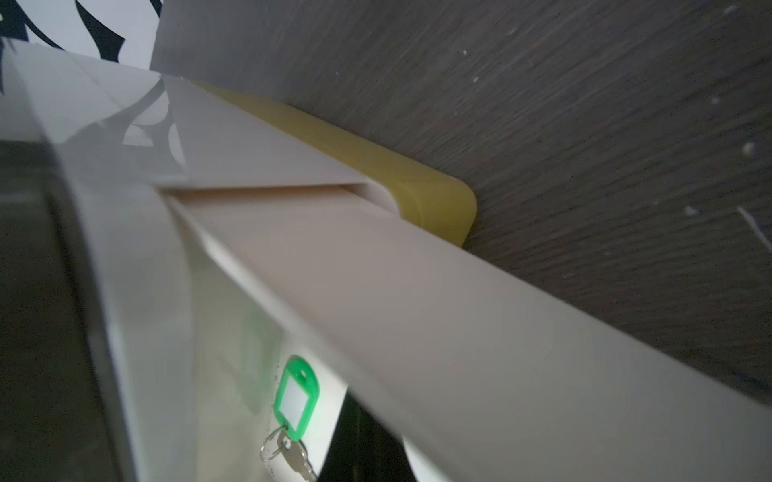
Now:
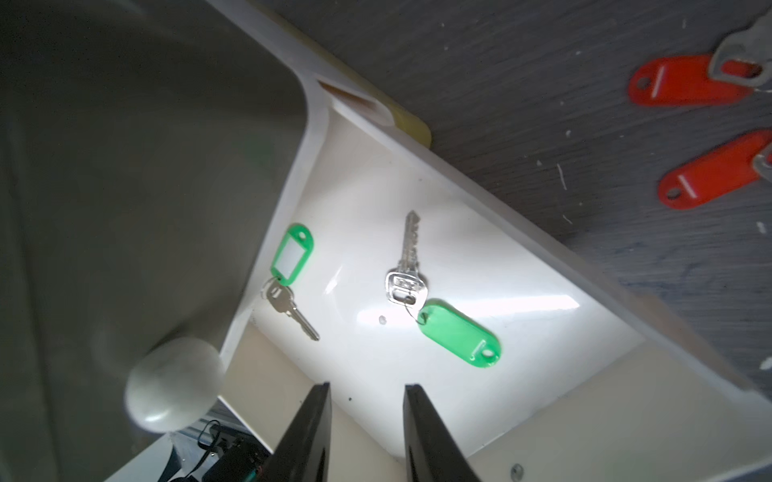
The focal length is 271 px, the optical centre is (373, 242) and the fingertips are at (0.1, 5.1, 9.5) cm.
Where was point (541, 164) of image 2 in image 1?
[697, 212]
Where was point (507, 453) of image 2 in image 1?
out of view
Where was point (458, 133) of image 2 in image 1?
[518, 185]
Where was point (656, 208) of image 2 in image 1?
out of view
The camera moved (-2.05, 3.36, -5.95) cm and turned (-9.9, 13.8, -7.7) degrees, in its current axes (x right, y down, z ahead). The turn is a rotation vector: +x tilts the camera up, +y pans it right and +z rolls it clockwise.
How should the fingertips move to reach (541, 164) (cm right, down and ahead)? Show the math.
Match in image 1: (697, 212)
Lens distortion: small, but non-square pixels can throw off triangulation
Estimated depth ≈ 18.0 cm
Right of the camera ≈ 11.2 cm
Down from the camera ≈ -4.9 cm
Offset = (right, down, depth) − fingertips = (11.2, -4.9, 18.0) − (0.1, 5.1, 9.5) = (11.1, -10.0, 8.5) cm
Between the fingers? no
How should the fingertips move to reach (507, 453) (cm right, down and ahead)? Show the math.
Match in image 1: out of view, so can't triangulate
Estimated depth ≈ 15.5 cm
Right of the camera ≈ 7.7 cm
Down from the camera ≈ 11.3 cm
Offset = (right, down, depth) − fingertips = (7.7, 11.3, 15.5) − (0.1, 5.1, 9.5) = (7.6, 6.2, 6.0) cm
Between the fingers? no
